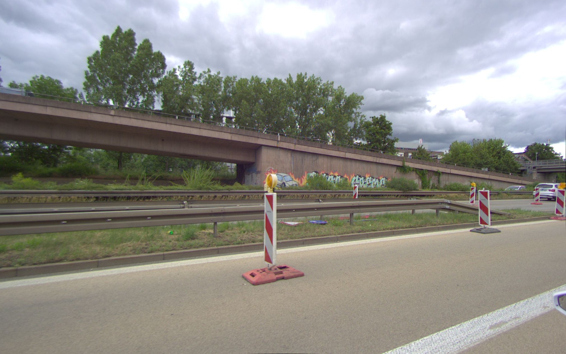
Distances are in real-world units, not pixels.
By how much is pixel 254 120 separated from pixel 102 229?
1804 inches

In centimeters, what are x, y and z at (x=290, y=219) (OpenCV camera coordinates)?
(15, 108, 803)

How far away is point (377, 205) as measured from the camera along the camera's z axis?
8713mm

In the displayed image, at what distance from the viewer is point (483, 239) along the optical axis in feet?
24.0

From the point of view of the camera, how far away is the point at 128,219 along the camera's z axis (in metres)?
5.44

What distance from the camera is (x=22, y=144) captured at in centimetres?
3592

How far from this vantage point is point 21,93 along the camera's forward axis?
26310 millimetres

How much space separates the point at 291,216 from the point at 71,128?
86.9ft

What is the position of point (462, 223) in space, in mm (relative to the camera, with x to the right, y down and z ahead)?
(6010, 1437, 9844)

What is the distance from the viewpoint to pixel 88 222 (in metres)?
5.12

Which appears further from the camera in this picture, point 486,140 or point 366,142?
point 486,140

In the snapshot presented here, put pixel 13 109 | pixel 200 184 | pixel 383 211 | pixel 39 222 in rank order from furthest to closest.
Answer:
pixel 13 109 → pixel 200 184 → pixel 383 211 → pixel 39 222

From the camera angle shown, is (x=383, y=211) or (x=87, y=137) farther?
(x=87, y=137)

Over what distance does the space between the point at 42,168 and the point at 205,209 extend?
35.6m

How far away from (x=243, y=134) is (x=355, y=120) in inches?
1218

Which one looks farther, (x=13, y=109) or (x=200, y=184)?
(x=13, y=109)

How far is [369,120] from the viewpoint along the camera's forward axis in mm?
56484

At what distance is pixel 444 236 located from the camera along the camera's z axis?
771 centimetres

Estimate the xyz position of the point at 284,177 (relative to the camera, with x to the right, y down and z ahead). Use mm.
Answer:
(-87, -215, 32574)

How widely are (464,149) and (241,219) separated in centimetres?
8353

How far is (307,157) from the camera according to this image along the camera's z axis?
111ft

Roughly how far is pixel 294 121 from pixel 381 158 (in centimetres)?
1854

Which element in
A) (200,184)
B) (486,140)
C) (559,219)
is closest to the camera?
(559,219)
